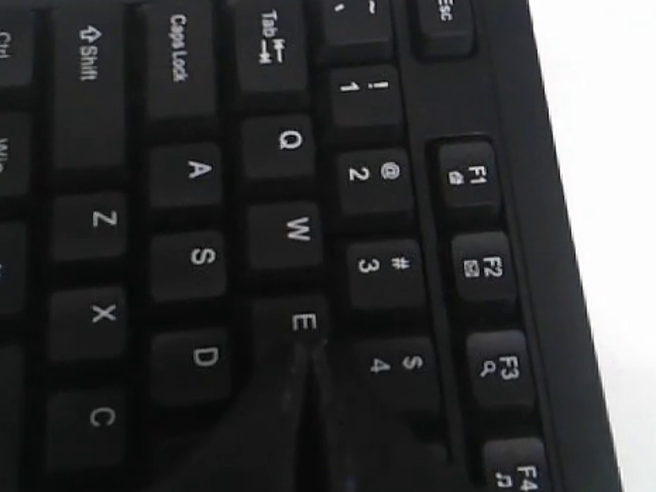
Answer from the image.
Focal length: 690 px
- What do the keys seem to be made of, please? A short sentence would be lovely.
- The keys seem to be made of black plastic.
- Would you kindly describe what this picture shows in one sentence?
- It is a close-up of part of a black computer keyboard with white lettering, turned sideways on a white surface, with a dark, blurry shape at the bottom edge.
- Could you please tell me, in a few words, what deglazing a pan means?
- Loosening browned bits with liquid
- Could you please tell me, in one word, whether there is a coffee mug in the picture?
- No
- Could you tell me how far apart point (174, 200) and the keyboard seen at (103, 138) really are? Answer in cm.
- Looks like 2.0 centimeters.
